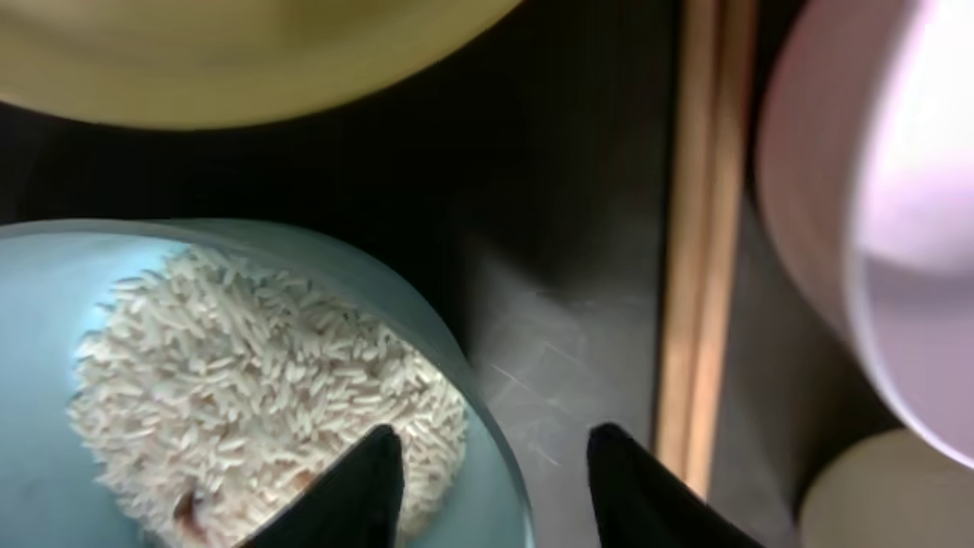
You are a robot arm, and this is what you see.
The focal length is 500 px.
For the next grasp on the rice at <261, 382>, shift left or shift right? Left.
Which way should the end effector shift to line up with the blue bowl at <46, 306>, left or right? Left.
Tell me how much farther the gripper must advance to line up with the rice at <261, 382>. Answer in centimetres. 1.8 centimetres.
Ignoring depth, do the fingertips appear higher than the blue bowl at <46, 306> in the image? No.
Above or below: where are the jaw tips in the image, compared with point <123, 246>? Below.
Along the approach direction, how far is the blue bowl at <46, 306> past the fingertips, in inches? 0.7 inches.
